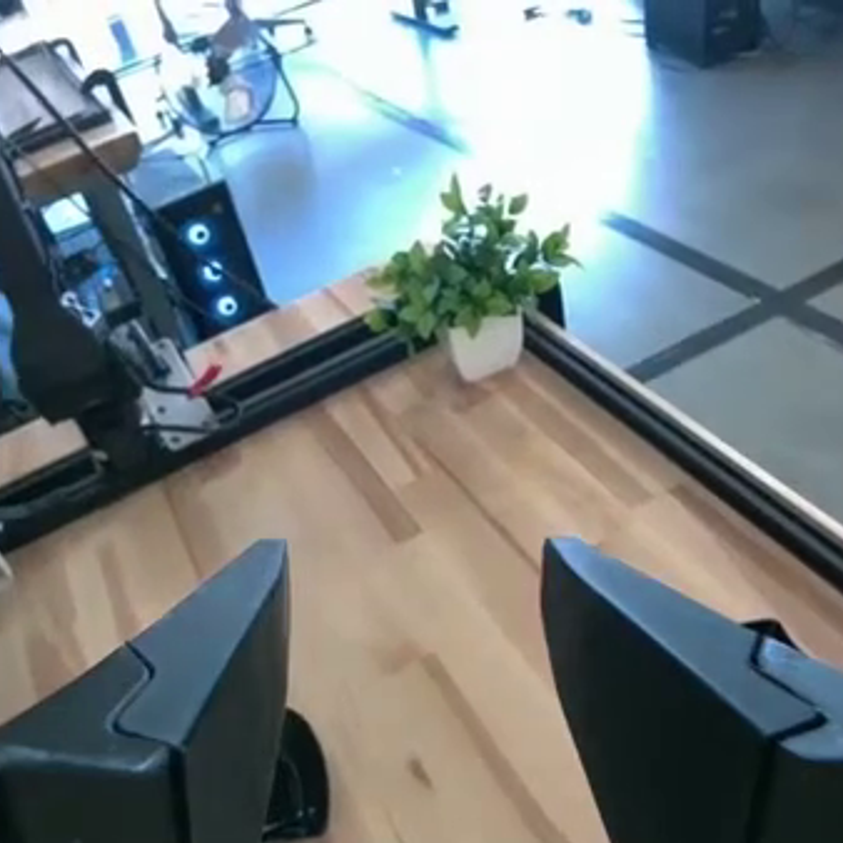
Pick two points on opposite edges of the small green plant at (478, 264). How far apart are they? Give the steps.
True size ≈ 14.8 cm
Opposite edges: (417, 339), (528, 204)
Size in the image = √((528 − 417)² + (339 − 204)²) = 175 px
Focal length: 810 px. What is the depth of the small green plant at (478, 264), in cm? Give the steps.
Distance = focal length × true size ÷ size in the image = 810 × 14.8 ÷ 175 = 68.5 cm
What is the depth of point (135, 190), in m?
2.307
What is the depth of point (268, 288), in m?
2.723
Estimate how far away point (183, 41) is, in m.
3.798
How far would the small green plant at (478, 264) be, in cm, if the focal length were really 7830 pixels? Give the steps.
Distance = focal length × true size ÷ size in the image = 7830 × 14.8 ÷ 175 = 662.2 cm
